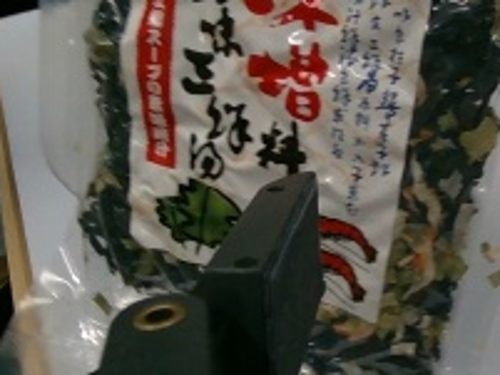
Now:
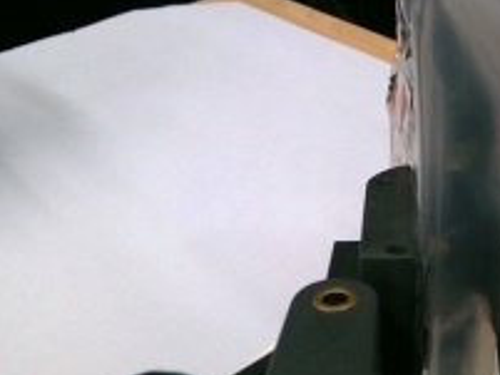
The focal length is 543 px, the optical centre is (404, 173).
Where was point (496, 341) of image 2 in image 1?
on the gripper
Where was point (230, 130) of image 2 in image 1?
out of view
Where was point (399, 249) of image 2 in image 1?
on the gripper
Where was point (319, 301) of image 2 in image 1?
on the gripper
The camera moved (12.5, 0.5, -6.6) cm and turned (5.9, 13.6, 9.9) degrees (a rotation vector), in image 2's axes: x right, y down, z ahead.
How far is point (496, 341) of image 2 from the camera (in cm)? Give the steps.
Same point in image 1: it moves with the camera, so can't triangulate
Estimated depth ≈ 8.5 cm
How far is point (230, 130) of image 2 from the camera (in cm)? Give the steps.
Same point in image 1: out of view, so can't triangulate
Estimated depth ≈ 47.4 cm
